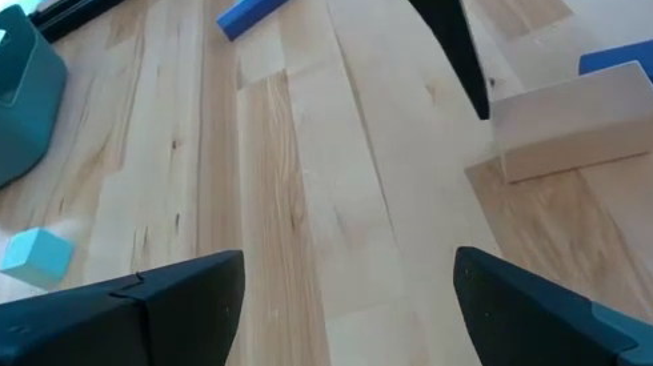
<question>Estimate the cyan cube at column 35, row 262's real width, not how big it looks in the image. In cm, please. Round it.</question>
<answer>4 cm</answer>
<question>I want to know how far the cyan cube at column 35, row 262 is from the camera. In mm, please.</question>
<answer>296 mm</answer>
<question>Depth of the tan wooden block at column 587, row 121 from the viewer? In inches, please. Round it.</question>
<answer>7 in</answer>
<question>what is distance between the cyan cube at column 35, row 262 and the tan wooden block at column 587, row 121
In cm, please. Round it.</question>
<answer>34 cm</answer>
